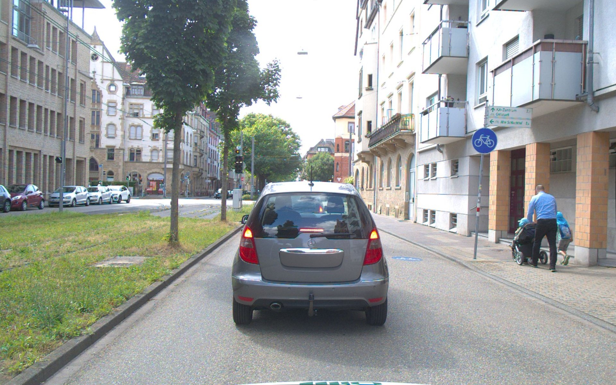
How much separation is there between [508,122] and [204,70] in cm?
722

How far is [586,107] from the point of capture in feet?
38.1

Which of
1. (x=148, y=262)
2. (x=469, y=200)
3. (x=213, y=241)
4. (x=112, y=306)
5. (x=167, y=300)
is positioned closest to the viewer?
(x=112, y=306)

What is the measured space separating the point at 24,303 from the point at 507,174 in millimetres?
14069

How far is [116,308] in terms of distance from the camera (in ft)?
20.5

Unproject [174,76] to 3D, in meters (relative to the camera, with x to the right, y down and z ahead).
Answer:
(-2.93, -2.28, 10.93)

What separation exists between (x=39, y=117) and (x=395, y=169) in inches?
1102

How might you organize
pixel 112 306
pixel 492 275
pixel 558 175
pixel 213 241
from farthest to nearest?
pixel 558 175
pixel 213 241
pixel 492 275
pixel 112 306

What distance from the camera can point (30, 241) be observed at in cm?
1314

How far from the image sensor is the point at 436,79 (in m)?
23.6

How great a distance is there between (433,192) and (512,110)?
463 inches

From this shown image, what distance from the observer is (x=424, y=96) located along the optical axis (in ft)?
84.4

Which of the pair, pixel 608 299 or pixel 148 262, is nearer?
pixel 608 299

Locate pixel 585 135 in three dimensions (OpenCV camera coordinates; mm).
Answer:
(6088, -1156, 11566)

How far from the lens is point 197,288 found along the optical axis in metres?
8.00

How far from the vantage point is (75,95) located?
46662 mm

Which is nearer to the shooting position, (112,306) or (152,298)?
(112,306)

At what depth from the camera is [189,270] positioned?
385 inches

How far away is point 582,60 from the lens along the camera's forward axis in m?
11.5

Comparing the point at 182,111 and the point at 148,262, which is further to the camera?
the point at 182,111

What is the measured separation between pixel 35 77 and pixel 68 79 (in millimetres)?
6338

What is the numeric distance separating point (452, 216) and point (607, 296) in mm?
13137

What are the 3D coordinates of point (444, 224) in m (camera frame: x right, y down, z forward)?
(5.57, 1.40, 21.90)
